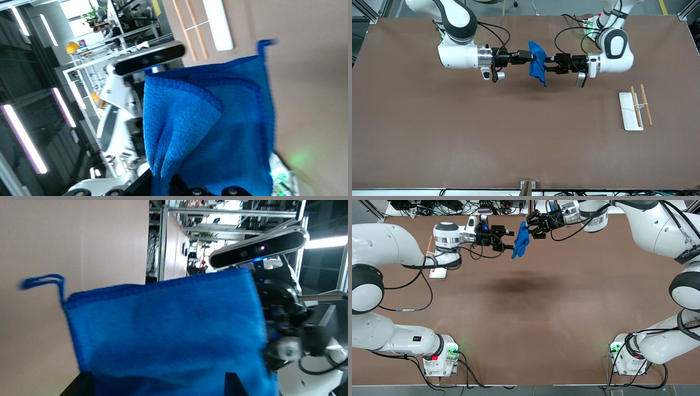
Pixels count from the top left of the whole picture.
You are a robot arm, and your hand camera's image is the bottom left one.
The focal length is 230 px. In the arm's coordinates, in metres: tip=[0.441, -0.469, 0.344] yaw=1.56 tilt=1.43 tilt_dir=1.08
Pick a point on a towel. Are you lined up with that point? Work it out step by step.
Towel: at (171, 333)
Where the gripper would land if lowered straight down: (158, 386)
Offset right in the picture: about 0.022 m
Offset up in the picture: about 0.033 m
Picture right, in the arm's axes = (cos(yaw), sin(yaw)) = (cos(1.56), sin(1.56)) = (0.011, 1.000)
Picture up, in the arm's axes = (-sin(yaw), cos(yaw)) = (-1.000, 0.011)
Move = offset right * picture right + offset up * picture up = 0.022 * (0.011, 1.000) + 0.033 * (-1.000, 0.011) = (-0.033, 0.022) m
New position = tip + move = (0.441, -0.469) + (-0.033, 0.022) = (0.408, -0.447) m
Length of the move = sqrt((-0.033)^2 + 0.022^2) = 0.040 m
Lined up (within 0.02 m)? 0.040 >= 0.02, so no
